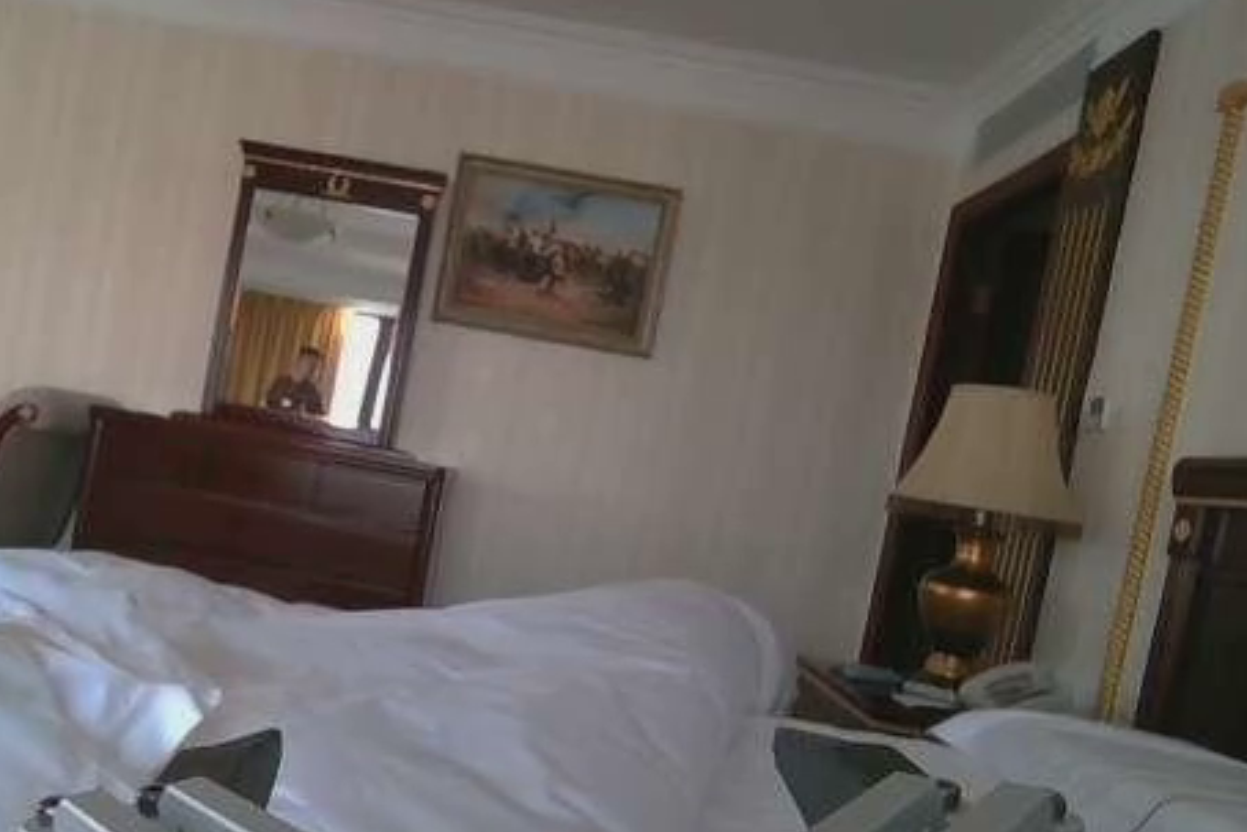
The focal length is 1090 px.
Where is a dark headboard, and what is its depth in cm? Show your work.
Location: (281, 514)
Edges: (85, 478), (431, 540)
Size in the image = √((431 - 85)² + (540 - 478)²) = 352 px
Physical size ≈ 112.7 cm
Depth = focal length × physical size / size in the image = 1090 × 112.7 / 352 = 349.0 cm
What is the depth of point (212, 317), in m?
3.89
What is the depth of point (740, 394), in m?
3.83
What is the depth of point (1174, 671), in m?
2.00
